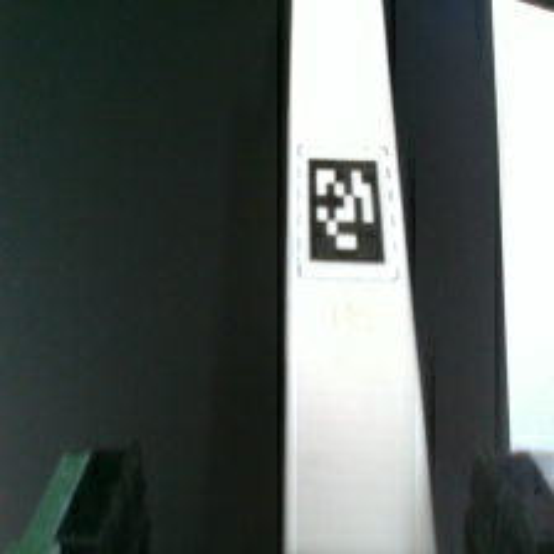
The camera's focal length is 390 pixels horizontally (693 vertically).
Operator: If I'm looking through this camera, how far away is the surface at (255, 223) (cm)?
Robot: The camera is 14.4 centimeters from the surface at (255, 223).
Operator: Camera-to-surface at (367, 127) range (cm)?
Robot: Close to 11.6 centimeters.
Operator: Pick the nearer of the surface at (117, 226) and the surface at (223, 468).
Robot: It looks like the surface at (223, 468) is nearer.
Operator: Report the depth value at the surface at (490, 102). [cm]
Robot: The surface at (490, 102) sits about 16.5 centimeters away.
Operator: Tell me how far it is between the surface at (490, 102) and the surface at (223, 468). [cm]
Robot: I get 13.7 centimeters.
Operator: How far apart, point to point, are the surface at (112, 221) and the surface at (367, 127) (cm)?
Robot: It comes to 9.2 centimeters.
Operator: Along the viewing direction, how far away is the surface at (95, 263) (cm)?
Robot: Roughly 13.7 centimeters from the viewpoint.
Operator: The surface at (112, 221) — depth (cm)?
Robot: Estimated at 14.3 centimeters.
